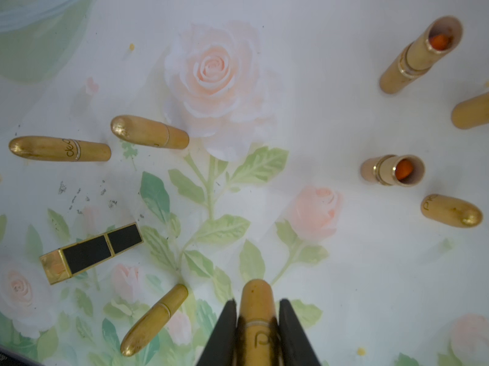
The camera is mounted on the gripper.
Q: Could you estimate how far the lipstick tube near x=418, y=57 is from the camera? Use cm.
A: About 11.5 centimeters from the camera.
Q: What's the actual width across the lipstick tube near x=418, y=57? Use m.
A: 0.017 meters wide.
